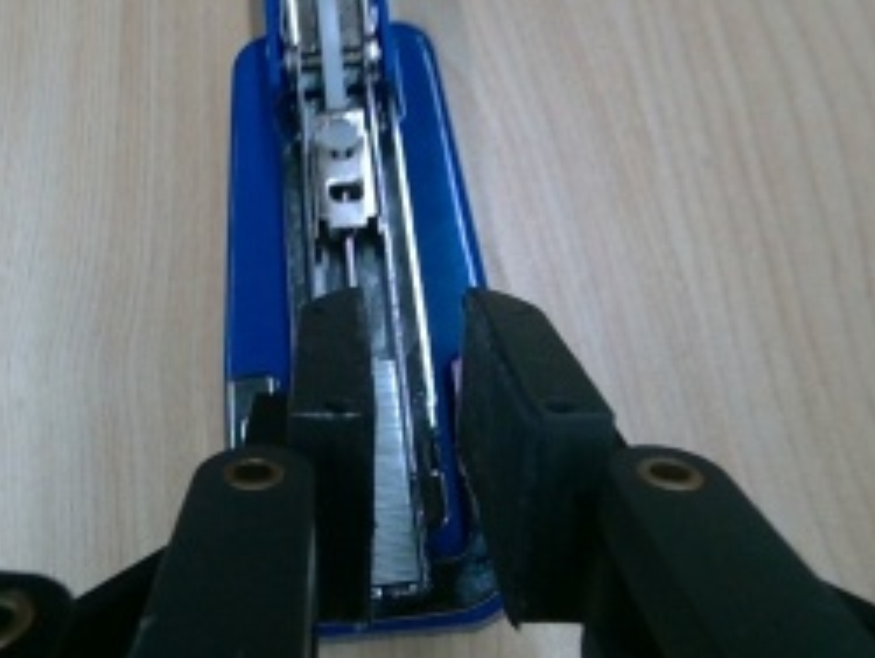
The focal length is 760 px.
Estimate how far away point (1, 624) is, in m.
0.06
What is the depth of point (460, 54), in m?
0.19
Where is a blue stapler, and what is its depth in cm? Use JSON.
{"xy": [351, 222], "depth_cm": 14.2}
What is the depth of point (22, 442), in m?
0.16
